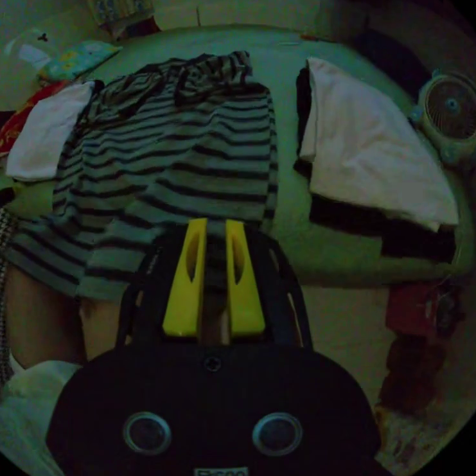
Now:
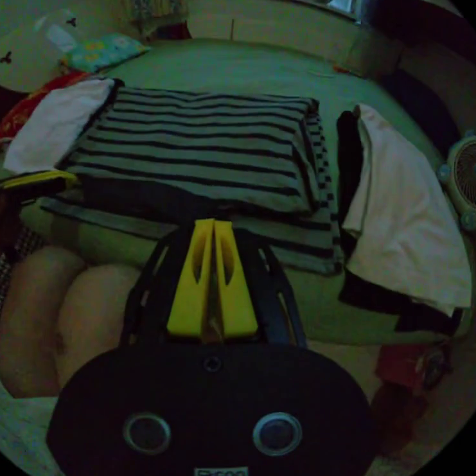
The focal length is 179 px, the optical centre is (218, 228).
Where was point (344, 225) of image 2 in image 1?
[300, 154]
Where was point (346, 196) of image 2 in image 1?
[301, 132]
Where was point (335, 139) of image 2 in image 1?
[295, 92]
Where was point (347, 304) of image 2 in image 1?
[319, 225]
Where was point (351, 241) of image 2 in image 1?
[309, 166]
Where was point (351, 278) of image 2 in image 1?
[317, 199]
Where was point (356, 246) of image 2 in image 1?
[313, 168]
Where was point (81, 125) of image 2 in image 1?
[71, 125]
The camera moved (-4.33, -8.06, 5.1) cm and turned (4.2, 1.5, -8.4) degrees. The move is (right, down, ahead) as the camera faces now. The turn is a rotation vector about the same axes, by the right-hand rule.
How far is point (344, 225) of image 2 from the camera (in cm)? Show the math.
Same point in image 1: (300, 154)
Lens distortion: too large to triangulate
Depth by eye ≈ 23.0 cm
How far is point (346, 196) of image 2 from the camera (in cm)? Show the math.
Same point in image 1: (301, 132)
Lens distortion: too large to triangulate
Depth by eye ≈ 25.7 cm
